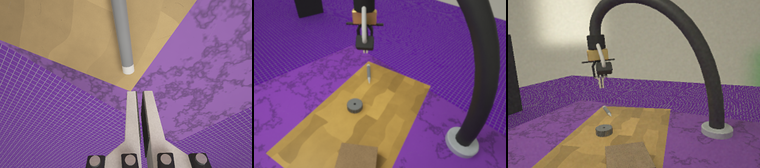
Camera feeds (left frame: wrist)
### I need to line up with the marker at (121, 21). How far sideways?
It's 1.2 centimetres left.

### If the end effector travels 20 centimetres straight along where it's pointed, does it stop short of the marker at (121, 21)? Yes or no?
no

